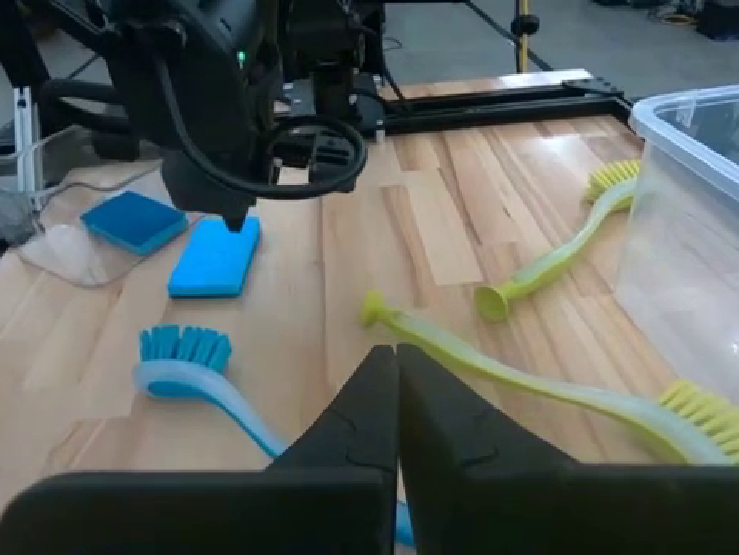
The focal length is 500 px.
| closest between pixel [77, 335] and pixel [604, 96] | pixel [77, 335] |
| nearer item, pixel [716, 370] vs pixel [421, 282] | pixel [716, 370] |
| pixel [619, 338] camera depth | 14.5 in |
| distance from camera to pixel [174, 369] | 12.9 in |
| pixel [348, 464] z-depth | 2.3 in |
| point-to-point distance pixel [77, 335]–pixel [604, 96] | 26.7 in |
